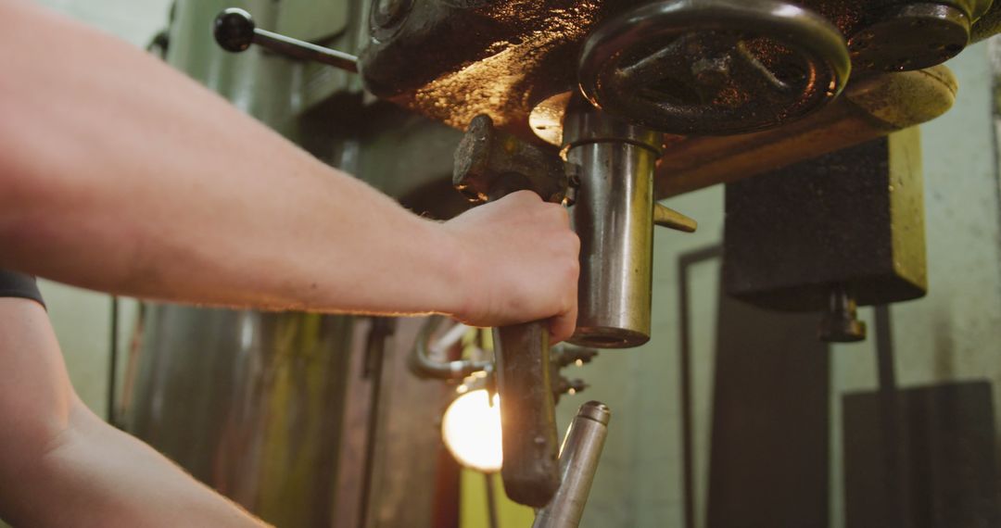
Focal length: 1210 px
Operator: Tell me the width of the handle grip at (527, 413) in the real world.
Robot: 3.3 cm, roughly.
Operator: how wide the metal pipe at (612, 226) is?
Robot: Approximately 5.6 cm.
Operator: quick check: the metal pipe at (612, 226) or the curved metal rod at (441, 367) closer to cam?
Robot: It looks like the metal pipe is nearer.
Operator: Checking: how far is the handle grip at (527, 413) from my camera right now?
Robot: Approximately 77.5 cm.
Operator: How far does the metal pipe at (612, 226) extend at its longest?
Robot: Estimated 16.8 cm.
